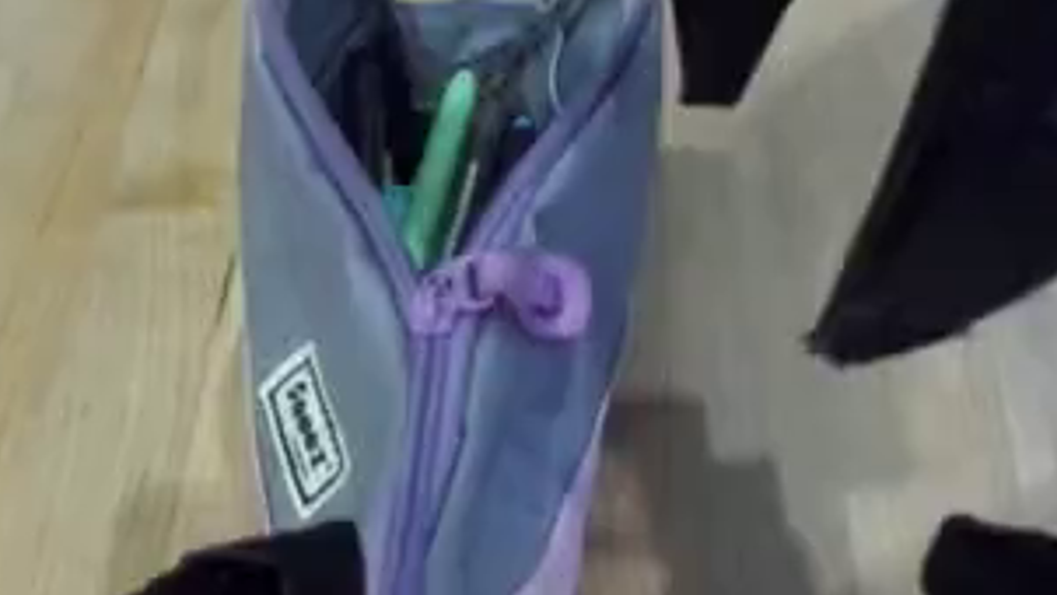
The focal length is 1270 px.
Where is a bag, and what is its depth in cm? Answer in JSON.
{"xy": [432, 369], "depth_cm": 27.2}
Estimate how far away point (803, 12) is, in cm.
44.9
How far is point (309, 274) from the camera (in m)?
0.304
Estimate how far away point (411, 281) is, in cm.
27.8
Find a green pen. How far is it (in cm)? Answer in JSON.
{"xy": [456, 103], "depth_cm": 38.1}
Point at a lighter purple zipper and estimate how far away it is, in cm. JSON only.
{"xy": [432, 295], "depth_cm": 27.2}
